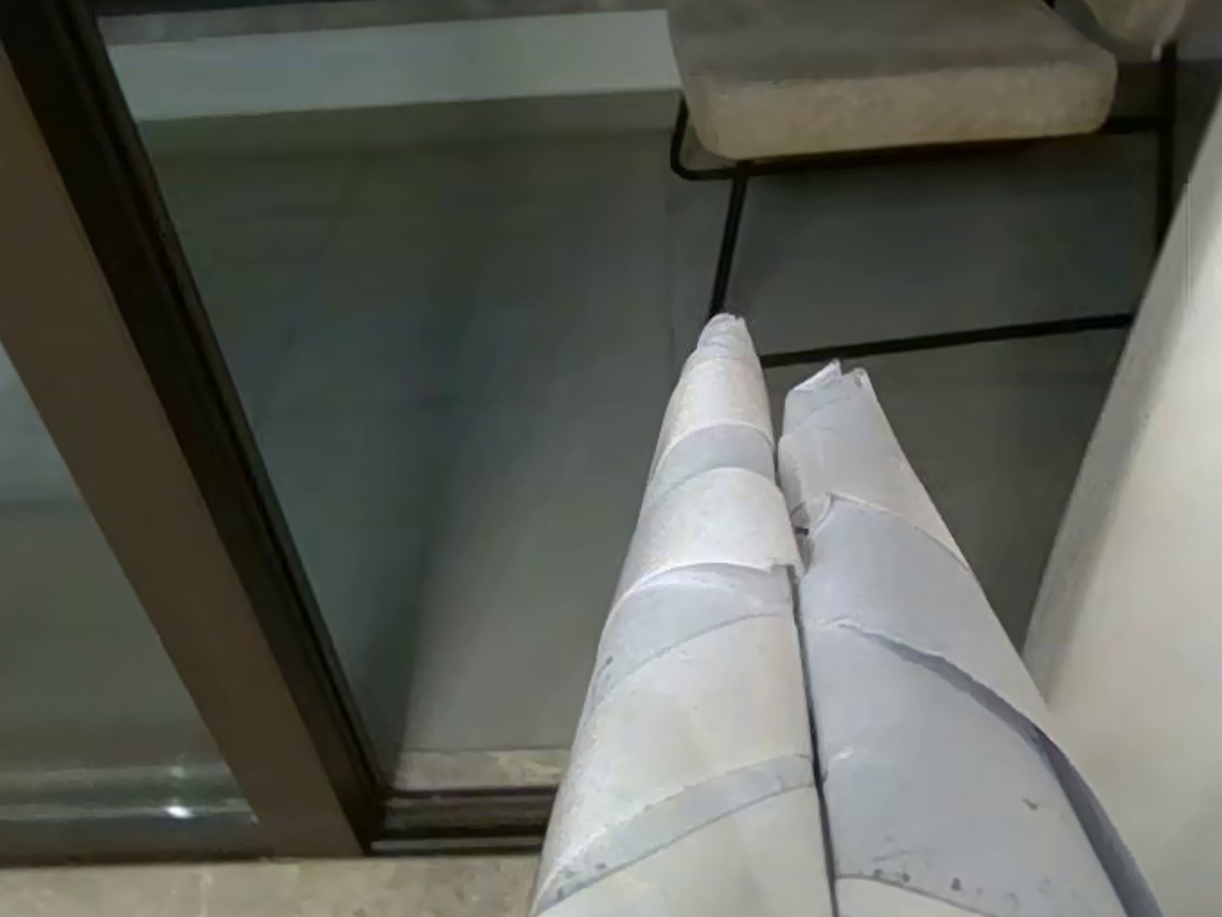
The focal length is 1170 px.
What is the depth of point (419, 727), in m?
1.272
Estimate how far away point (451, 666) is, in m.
1.328
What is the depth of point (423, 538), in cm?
147.3
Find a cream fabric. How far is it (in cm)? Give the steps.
Position in the image: (874, 38)
Endpoints: (675, 52), (1063, 22)
Apparent span = sqrt((1063 - 675)^2 + (52 - 22)^2) = 389 px
Actual span: about 52.0 cm
Depth = focal length * actual span / apparent span = 1170 * 52.0 / 389 = 156.4 cm
